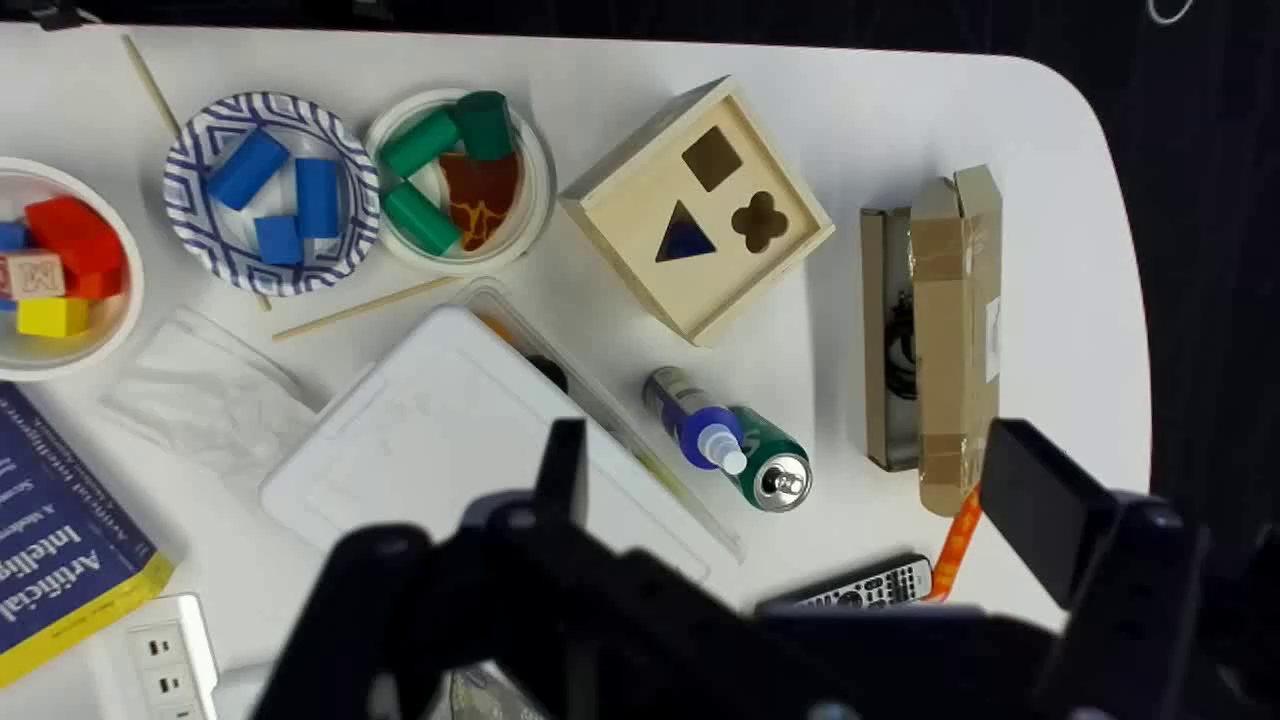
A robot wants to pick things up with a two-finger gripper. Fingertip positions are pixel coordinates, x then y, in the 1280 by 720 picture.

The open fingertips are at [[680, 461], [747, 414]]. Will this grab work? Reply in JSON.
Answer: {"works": true}

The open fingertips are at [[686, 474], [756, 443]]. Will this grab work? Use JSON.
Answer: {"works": true}

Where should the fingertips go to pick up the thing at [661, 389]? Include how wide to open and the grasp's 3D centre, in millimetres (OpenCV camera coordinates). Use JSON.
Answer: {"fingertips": [[683, 465], [744, 410]], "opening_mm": 62, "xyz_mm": [51, 57, 556]}

